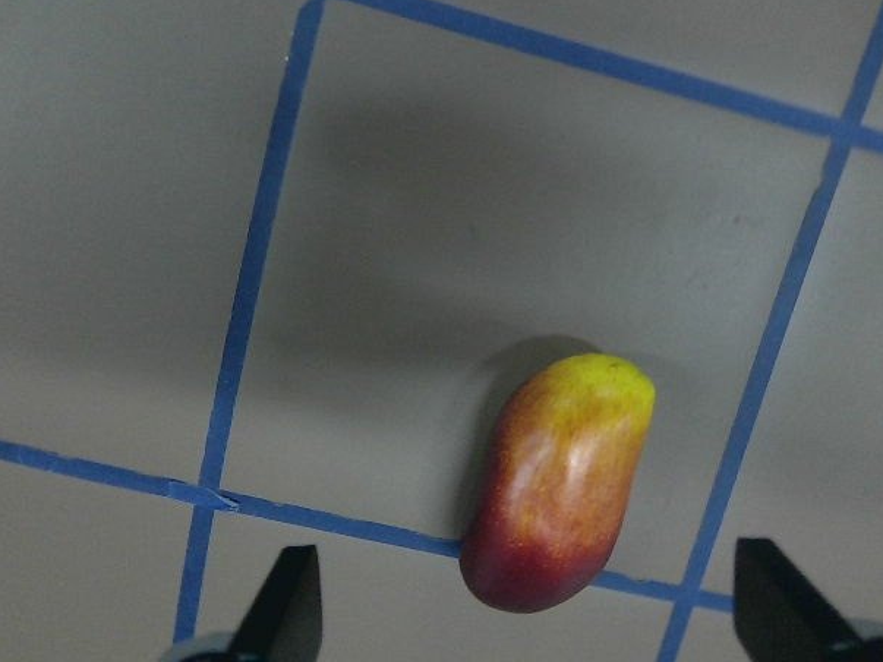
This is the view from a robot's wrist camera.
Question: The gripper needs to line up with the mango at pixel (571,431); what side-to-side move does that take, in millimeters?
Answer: right: 27 mm

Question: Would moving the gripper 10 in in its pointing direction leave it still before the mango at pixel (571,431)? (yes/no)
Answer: no

